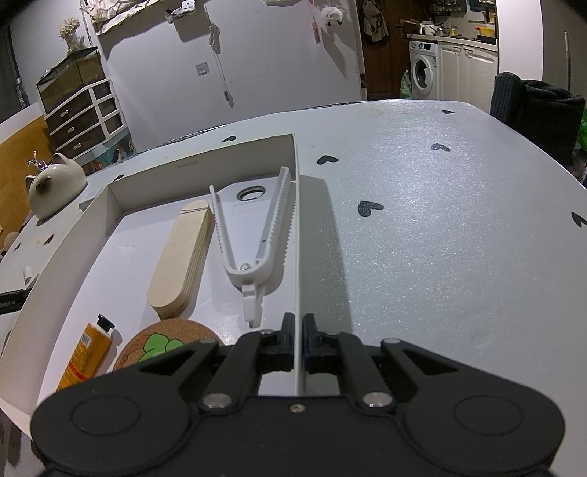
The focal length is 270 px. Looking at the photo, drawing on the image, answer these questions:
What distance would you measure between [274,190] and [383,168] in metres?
0.128

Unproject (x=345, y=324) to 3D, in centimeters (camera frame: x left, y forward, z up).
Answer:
(-2.9, 16.5, -4.4)

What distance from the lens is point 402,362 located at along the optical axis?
0.070 meters

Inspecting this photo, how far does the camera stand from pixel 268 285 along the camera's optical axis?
194 millimetres

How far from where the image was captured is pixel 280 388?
0.420 ft

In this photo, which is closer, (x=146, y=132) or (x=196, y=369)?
(x=196, y=369)

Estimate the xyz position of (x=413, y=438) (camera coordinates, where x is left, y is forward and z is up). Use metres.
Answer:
(-0.022, 0.041, -0.036)

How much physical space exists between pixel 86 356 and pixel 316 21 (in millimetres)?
1217

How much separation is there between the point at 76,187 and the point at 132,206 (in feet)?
1.087

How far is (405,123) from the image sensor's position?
384 mm

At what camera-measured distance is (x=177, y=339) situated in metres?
0.162

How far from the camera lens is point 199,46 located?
2.765 feet

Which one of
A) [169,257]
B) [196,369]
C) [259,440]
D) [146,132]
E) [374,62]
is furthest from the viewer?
[374,62]

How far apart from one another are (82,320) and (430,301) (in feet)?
0.989

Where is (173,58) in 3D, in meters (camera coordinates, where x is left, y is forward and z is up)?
(0.549, 0.864, 0.848)

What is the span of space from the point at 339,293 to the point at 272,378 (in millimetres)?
76

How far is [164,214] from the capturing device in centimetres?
29.8

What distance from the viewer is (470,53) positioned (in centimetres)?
130.6

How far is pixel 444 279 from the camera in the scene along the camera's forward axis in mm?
174

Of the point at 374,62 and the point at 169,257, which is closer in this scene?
the point at 169,257

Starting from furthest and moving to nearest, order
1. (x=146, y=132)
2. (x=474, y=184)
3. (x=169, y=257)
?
(x=146, y=132) → (x=474, y=184) → (x=169, y=257)

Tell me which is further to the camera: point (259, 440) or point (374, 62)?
point (374, 62)

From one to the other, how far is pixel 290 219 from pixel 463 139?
29.8 centimetres
